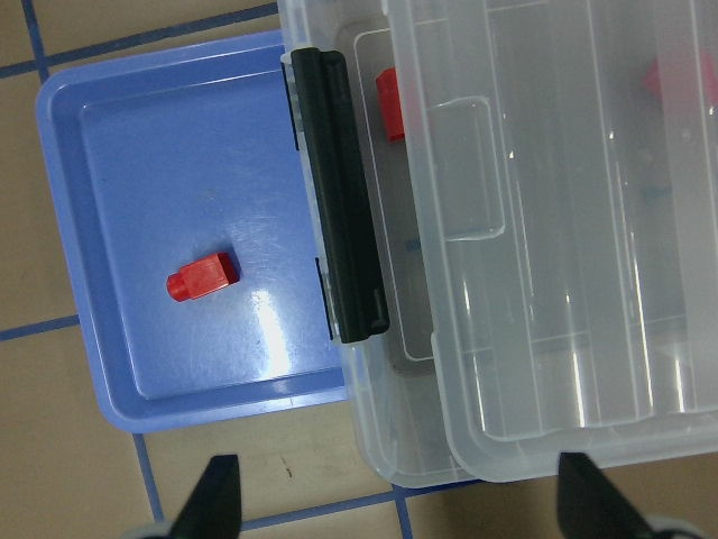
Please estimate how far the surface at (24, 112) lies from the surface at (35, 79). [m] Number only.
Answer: 0.033
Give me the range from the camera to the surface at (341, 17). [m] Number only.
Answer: 0.472
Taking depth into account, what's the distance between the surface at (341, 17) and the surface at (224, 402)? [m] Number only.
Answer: 0.372
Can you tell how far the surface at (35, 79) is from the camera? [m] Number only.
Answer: 0.484
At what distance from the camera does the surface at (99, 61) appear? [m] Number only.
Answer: 0.483
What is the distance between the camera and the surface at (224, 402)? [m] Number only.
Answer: 0.489
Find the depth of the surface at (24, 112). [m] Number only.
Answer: 0.487
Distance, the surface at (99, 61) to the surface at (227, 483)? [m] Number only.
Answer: 0.481
